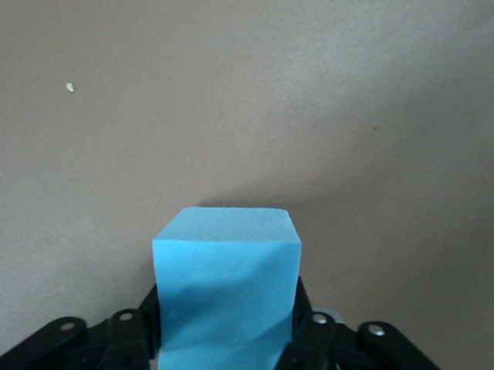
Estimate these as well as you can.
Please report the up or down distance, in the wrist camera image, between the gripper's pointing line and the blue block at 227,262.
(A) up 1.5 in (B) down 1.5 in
A
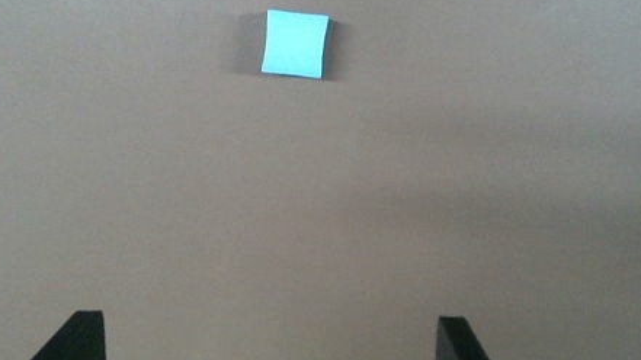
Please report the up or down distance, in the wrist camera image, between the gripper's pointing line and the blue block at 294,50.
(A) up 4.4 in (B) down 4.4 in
A
